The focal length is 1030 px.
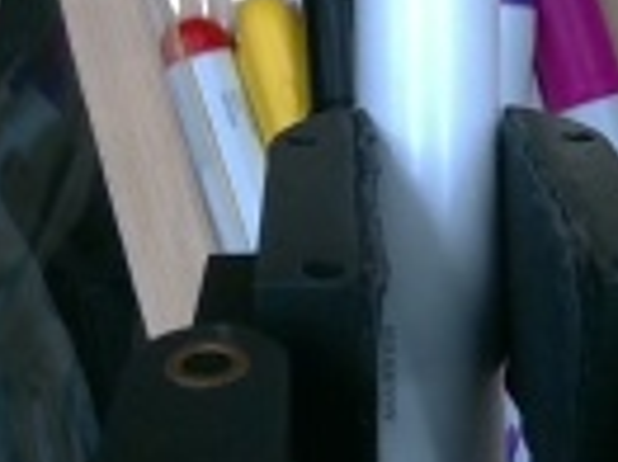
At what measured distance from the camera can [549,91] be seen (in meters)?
0.20

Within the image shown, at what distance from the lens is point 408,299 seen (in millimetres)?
106

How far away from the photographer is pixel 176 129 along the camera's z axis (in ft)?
0.75

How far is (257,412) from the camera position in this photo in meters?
0.07

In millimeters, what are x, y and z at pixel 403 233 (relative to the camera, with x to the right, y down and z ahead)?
(10, 0, 107)

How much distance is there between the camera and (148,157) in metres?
0.23

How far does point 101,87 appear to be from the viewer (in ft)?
0.76

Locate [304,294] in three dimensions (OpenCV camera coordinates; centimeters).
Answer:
(0.0, 0.5, 7.7)

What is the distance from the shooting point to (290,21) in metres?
0.21

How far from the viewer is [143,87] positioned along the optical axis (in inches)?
9.05

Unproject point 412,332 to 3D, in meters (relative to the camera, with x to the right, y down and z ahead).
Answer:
(0.011, 0.010, 0.105)

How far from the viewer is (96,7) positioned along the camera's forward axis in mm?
231
